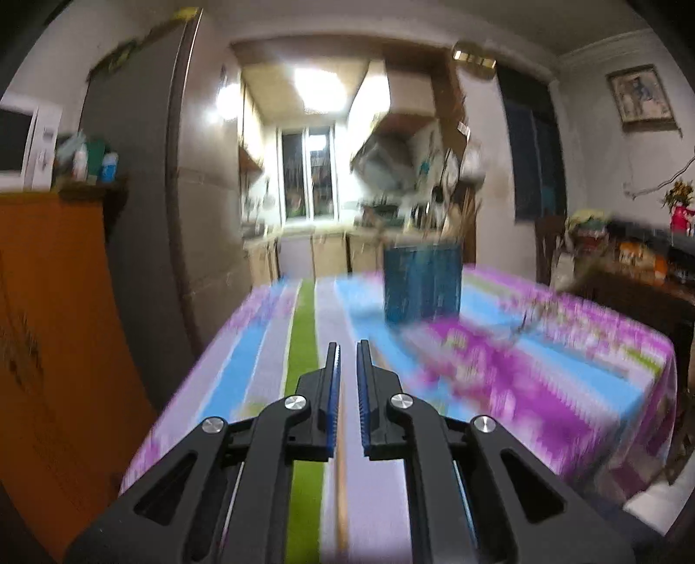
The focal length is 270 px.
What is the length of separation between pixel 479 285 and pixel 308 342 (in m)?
0.474

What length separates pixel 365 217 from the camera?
2446 millimetres

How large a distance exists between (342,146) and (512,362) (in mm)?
3620

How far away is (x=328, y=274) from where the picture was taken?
3146mm

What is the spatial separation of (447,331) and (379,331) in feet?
0.363

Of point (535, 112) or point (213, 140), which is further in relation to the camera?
point (535, 112)

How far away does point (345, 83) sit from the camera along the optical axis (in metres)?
2.097

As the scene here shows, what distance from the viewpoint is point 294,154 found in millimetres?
3272

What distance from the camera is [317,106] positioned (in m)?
2.616

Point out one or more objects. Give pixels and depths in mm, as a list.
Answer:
- holder (421, 284): 424 mm
- wooden chopstick (341, 485): 157 mm

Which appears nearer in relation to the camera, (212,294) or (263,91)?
(212,294)

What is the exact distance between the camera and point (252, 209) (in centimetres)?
323.5

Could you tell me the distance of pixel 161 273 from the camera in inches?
26.12

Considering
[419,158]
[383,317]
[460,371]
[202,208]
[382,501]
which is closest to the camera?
[382,501]

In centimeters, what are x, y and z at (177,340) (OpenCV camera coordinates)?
(-54.8, 17.1, 71.5)

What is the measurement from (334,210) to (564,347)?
3488mm

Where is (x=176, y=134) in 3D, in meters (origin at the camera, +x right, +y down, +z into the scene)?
(-0.507, -0.450, 0.568)

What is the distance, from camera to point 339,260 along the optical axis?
3.082 metres
